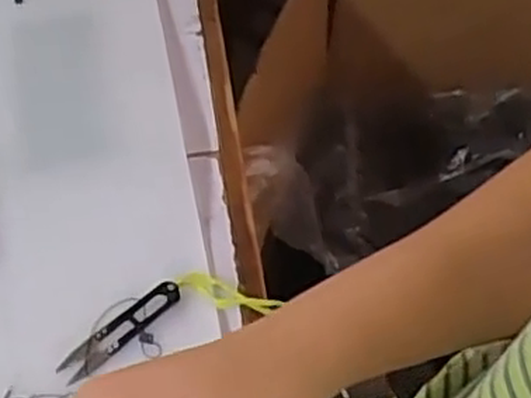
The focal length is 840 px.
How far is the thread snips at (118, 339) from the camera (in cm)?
60.8
